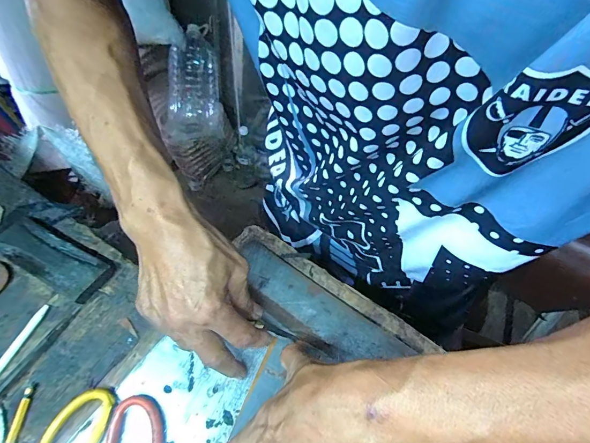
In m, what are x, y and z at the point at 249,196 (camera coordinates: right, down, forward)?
(-0.197, -0.114, 1.646)

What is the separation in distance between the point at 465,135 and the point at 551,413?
0.14 metres

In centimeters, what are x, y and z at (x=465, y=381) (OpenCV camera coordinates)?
(9.2, 8.5, 18.9)

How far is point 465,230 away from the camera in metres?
0.26

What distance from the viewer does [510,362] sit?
184 mm

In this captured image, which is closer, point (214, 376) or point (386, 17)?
point (386, 17)

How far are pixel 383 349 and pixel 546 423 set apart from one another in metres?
0.18

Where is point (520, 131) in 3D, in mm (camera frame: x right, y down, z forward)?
(107, -42, 166)

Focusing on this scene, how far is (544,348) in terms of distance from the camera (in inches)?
7.11

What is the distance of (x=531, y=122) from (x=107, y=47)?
309mm

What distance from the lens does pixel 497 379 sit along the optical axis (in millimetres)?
183

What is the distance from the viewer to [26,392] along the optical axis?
372 mm

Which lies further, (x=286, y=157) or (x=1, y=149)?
(x=1, y=149)

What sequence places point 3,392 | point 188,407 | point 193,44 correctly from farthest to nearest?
point 193,44 > point 3,392 > point 188,407

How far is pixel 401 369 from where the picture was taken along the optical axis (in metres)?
0.21

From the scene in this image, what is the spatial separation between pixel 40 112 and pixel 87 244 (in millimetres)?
1543

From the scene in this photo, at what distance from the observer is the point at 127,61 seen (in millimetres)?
315

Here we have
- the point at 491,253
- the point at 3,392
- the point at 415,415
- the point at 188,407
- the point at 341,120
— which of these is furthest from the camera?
the point at 3,392

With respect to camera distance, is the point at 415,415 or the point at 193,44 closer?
the point at 415,415

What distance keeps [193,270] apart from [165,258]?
0.03 meters

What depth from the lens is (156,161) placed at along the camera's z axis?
0.29 m

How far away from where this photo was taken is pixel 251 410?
1.079 feet

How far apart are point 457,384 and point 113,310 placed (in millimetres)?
369
